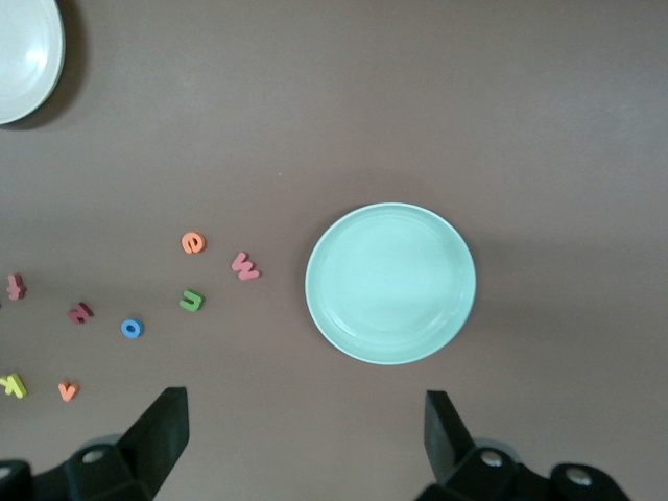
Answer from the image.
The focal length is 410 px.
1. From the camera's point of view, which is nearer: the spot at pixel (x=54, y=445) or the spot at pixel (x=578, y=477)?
The spot at pixel (x=578, y=477).
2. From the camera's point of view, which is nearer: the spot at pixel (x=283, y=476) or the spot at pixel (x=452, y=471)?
The spot at pixel (x=452, y=471).
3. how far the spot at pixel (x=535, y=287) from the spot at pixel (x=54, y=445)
69.3 cm.
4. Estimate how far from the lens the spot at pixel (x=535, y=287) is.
49.1 cm.
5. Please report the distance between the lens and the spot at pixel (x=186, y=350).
53.1 cm.
